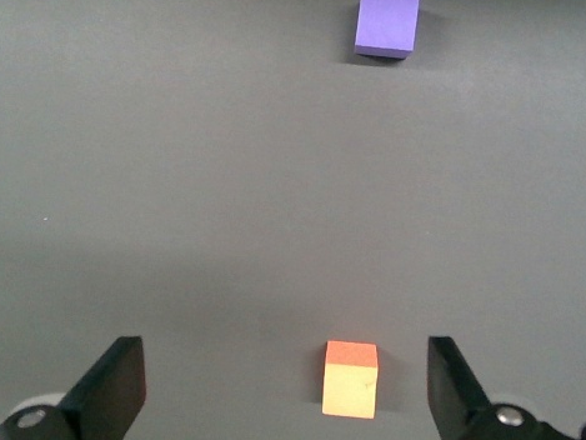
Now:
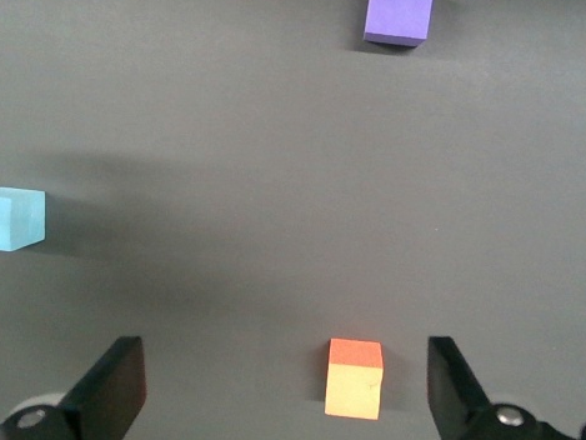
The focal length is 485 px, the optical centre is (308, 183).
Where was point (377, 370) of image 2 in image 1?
[373, 371]
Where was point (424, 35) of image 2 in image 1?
[410, 47]
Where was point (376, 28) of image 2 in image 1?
[366, 41]
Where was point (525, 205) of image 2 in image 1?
[512, 208]
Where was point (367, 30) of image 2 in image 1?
[358, 43]
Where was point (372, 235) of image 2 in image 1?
[366, 239]
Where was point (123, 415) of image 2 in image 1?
on the gripper
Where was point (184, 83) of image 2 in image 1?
[185, 95]
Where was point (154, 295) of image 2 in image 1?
[156, 300]
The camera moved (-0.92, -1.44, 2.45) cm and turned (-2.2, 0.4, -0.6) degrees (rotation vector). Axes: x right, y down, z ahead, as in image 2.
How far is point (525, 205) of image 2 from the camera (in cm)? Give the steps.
Same point in image 1: (512, 208)
Lens distortion: small
With the camera's turn undone = (512, 208) rotated by (2.2, -0.4, 0.6) degrees = (508, 191)
Disparity in x = 508 − 525 = -17 px
Pixels from centre = 508 − 308 = 200 px
Depth = (focal length × move right − pixels from centre × move ahead) / disparity = (485 × (-0.92) − 200 × 2.45) / (-17) = (-446.2 − 490) / (-17) = -936.2 / (-17) = 55.1 cm
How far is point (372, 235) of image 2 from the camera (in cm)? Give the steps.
Same point in image 1: (366, 239)
Lens distortion: small
With the camera's turn undone = (366, 239) rotated by (2.2, -0.4, 0.6) degrees = (362, 221)
Disparity in y = 221 − 235 = -14 px
Pixels from centre = 221 − 183 = 38 px
Depth = (focal length × move down − pixels from centre × move ahead) / disparity = (485 × (-1.44) − 38 × 2.45) / (-14) = (-698.4 − 93.1) / (-14) = -791.5 / (-14) = 56.5 cm
